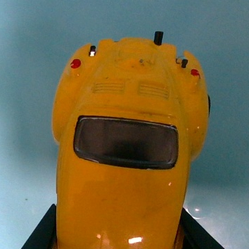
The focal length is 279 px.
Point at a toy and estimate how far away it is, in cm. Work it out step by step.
Location: (126, 178)
Opposite edges: (58, 154), (189, 170)
Size in the image = sqrt((189 - 58)^2 + (170 - 154)^2) = 132 px
Actual size ≈ 3.6 cm
Distance = focal length * actual size / size in the image = 279 * 3.6 / 132 = 7.6 cm
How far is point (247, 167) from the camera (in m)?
0.11
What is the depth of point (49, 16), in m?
0.12
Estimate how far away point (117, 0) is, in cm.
11.8
